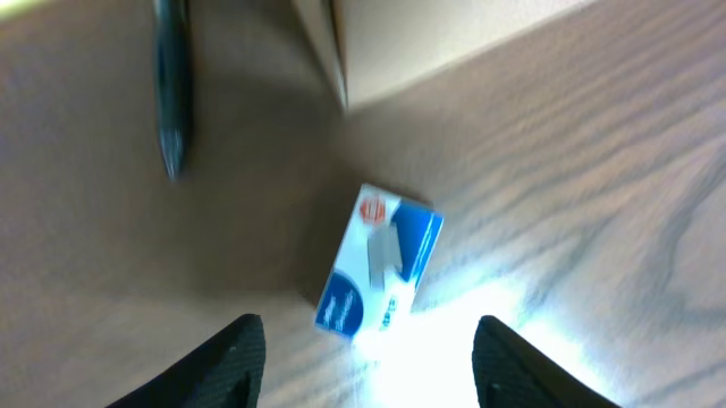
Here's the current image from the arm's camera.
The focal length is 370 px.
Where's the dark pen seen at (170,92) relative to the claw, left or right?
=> left
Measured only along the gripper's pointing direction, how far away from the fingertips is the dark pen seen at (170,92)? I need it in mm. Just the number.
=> 63
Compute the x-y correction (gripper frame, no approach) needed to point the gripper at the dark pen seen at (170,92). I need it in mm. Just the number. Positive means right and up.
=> [-69, 51]
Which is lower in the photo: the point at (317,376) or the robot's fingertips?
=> the point at (317,376)
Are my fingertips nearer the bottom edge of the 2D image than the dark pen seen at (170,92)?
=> yes
